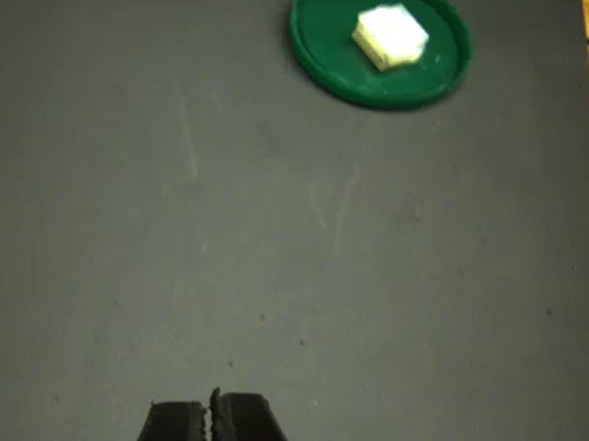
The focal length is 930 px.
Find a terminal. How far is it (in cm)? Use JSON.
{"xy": [388, 33], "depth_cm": 42.6}
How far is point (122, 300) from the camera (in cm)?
35.0
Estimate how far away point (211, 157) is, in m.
0.392
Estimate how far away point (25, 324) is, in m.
0.341
